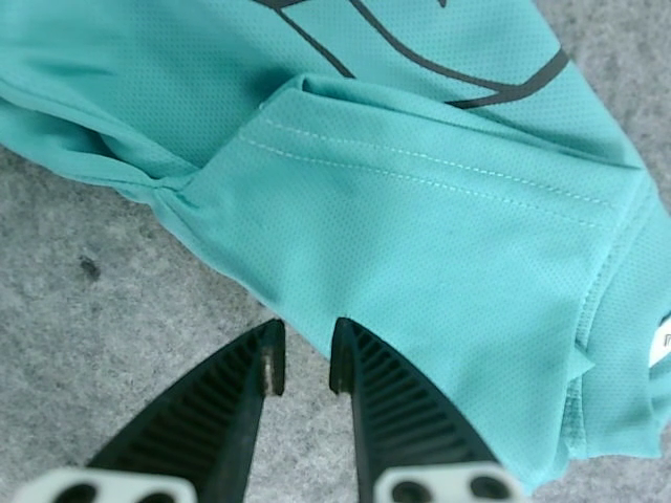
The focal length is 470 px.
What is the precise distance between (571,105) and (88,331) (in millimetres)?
163

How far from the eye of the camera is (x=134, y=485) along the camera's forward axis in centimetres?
7.2

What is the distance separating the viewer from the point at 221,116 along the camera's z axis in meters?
0.140

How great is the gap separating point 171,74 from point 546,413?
5.80 inches

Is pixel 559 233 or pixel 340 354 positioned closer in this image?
pixel 340 354

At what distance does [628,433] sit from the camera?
14.9 centimetres

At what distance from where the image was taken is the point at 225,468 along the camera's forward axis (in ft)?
0.268

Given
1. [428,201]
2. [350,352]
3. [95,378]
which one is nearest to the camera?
[350,352]

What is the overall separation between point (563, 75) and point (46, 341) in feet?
0.579

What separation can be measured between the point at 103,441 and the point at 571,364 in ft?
0.508

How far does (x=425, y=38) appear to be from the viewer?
0.136m

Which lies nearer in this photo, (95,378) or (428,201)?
(428,201)

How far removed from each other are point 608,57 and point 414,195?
88 mm

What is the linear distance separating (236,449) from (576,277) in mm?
106

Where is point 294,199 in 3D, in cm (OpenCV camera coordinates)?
(-1.0, -1.3, 13.1)

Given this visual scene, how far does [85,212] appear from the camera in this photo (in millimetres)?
147

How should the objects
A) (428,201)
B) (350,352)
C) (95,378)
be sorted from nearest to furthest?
(350,352) < (428,201) < (95,378)

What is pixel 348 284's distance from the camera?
13.4 cm

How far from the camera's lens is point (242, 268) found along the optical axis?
0.134 meters

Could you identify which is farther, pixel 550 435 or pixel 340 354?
pixel 550 435

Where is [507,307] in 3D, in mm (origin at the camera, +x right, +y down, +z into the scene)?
(53, 18, 141)

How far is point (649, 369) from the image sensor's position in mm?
151

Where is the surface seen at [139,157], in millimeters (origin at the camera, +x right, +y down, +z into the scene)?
(-52, -24, 132)
